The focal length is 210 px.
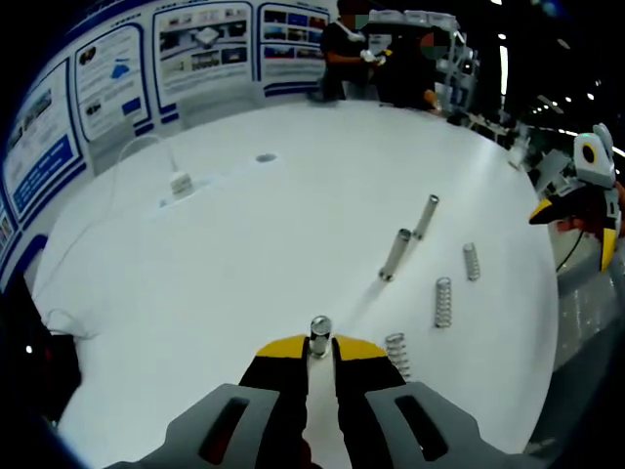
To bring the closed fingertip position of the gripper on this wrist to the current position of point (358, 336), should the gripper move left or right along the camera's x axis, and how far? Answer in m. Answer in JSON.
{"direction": "right", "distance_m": 0.031}

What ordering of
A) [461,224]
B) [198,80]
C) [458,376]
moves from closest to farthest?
[458,376] → [461,224] → [198,80]

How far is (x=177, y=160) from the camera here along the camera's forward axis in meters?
0.40

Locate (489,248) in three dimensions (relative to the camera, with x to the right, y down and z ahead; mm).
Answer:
(251, 13, 222)

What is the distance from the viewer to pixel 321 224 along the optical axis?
24.3 centimetres

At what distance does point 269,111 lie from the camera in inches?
29.67

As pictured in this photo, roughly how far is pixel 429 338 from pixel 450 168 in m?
0.43

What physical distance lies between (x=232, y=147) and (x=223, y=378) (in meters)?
0.47

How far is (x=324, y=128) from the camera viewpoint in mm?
538

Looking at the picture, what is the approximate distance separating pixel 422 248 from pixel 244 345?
20.9 cm

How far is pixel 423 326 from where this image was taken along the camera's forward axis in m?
0.15

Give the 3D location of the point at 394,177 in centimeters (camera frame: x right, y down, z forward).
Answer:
(13.8, -11.0, 33.8)

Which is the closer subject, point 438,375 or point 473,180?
point 438,375

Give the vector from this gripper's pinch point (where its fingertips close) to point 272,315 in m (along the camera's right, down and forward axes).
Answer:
(-0.039, 0.004, 0.047)

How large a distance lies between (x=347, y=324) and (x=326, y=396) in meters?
0.06

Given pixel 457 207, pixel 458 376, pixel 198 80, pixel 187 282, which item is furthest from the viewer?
pixel 198 80

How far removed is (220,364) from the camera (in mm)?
127

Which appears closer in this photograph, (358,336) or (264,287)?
(358,336)

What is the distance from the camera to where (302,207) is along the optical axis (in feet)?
0.87

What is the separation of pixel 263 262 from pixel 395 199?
8.21 inches

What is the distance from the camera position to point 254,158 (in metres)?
0.38

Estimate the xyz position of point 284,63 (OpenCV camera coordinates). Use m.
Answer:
(-0.334, -1.872, 1.606)

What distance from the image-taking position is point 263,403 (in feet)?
0.16

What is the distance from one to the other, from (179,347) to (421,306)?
22.0 centimetres

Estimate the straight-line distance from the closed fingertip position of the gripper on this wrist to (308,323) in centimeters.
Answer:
4.5

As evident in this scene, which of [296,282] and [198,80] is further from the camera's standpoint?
[198,80]

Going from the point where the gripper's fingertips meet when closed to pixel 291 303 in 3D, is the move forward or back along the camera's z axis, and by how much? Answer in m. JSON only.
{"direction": "forward", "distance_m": 0.056}
